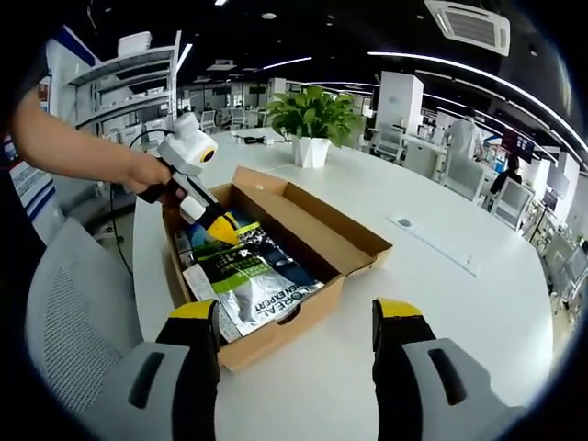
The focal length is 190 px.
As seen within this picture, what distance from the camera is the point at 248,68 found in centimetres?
496.5

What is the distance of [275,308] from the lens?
7.38 inches

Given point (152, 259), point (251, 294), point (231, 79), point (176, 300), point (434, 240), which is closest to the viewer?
point (251, 294)

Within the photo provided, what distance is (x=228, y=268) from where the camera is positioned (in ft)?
0.761

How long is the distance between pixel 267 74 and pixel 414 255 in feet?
24.660

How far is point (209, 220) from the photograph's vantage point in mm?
247

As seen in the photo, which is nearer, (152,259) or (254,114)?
(152,259)

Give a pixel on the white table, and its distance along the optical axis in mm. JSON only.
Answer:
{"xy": [441, 303], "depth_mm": 247}

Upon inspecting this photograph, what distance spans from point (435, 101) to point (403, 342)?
730.3 centimetres

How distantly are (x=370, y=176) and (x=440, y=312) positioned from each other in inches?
23.83

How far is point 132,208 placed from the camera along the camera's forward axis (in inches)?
70.19

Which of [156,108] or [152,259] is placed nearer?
[152,259]

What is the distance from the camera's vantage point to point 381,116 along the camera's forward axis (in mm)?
4602

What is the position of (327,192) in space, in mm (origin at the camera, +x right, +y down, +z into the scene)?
(98, -77, 579)

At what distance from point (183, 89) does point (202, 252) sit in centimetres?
730.4

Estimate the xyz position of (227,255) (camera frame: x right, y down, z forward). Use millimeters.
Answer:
(-94, 53, 255)

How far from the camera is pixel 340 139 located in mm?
674

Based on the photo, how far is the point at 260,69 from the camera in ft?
16.590
